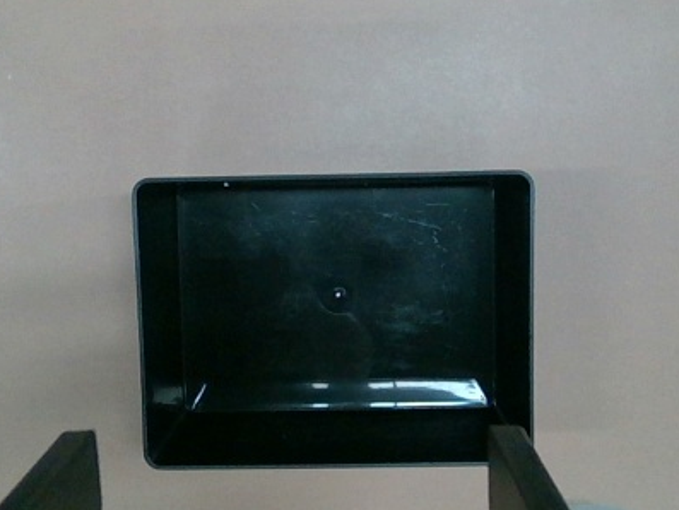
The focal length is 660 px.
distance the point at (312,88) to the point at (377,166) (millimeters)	96
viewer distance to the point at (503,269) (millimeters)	613
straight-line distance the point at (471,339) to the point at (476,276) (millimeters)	62
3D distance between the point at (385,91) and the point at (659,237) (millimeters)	294
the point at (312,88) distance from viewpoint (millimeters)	612
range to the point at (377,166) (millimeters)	624
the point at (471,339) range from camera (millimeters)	646
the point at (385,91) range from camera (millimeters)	611
